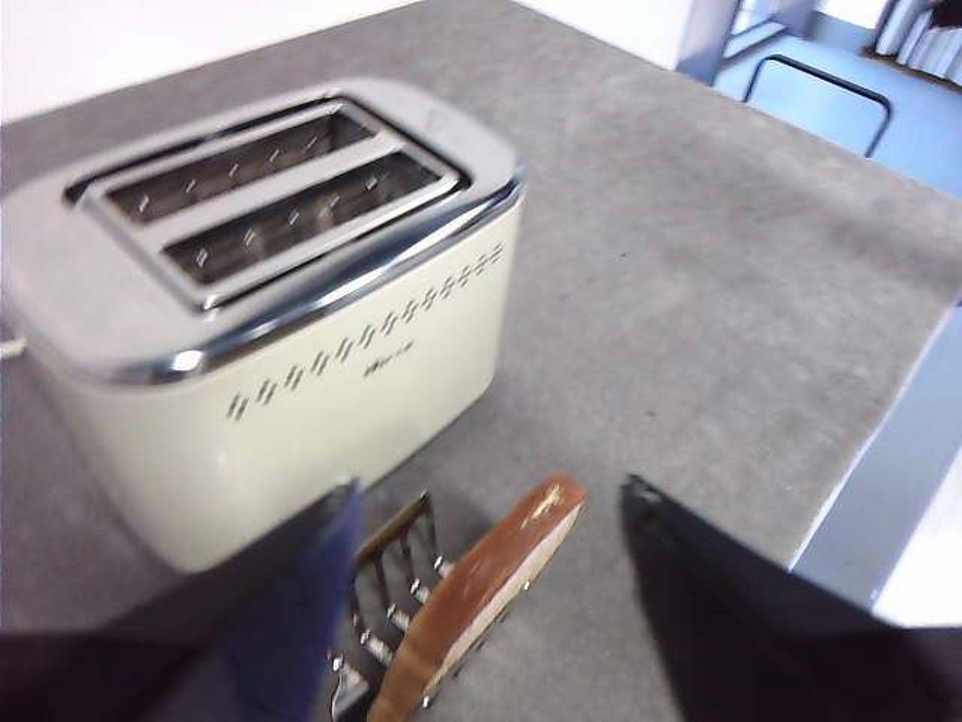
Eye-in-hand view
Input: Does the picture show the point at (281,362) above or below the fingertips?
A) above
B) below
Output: A
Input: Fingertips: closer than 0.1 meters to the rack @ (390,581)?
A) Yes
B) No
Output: B
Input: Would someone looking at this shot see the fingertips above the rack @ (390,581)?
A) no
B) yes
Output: B
